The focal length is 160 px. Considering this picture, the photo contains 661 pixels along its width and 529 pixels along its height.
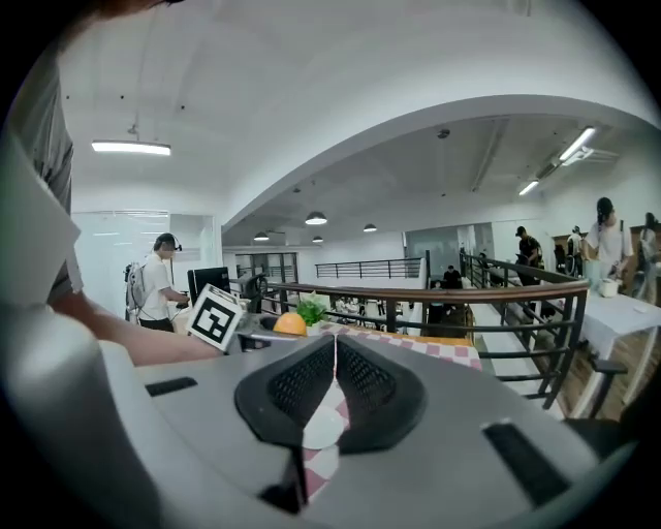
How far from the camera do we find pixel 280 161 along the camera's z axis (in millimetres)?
1550

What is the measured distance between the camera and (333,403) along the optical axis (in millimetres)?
422

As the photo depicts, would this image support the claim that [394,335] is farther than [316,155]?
No

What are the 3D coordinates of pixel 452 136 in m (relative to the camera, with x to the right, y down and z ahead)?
(2.318, -2.451, 2.146)

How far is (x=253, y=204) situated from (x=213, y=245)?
1514 millimetres

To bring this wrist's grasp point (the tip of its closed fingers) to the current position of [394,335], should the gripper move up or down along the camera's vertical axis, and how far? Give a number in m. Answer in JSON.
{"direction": "down", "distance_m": 0.388}

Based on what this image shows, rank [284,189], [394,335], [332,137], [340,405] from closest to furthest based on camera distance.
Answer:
[340,405] < [394,335] < [332,137] < [284,189]

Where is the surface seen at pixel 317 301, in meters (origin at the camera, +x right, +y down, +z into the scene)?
(-0.101, 0.227, 0.850)

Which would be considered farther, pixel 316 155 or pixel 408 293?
pixel 316 155

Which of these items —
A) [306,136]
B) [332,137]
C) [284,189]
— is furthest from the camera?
[284,189]

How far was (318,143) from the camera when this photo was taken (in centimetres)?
119.4

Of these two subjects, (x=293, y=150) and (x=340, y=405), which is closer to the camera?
(x=340, y=405)

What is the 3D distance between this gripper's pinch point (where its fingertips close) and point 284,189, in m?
2.005

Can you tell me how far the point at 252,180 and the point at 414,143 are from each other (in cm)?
313.8

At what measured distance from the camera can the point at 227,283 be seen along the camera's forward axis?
4.619ft

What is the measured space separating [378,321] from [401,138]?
3.287m

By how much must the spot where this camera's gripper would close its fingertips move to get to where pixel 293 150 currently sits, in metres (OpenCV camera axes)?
(-0.432, -1.210, 1.300)

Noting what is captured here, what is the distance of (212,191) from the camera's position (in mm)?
2623

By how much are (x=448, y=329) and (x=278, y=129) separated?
8.824ft

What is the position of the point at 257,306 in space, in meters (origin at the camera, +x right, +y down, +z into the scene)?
(-0.560, 0.329, 1.028)

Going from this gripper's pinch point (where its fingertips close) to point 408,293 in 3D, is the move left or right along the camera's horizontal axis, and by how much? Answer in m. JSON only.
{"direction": "right", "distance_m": 0.465}

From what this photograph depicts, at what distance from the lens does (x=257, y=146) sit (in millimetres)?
1943

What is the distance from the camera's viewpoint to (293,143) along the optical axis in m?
1.406

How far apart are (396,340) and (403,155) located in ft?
12.394

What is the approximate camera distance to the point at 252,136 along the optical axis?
2093mm

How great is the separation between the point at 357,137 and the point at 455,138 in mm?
2975

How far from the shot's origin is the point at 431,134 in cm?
222.5
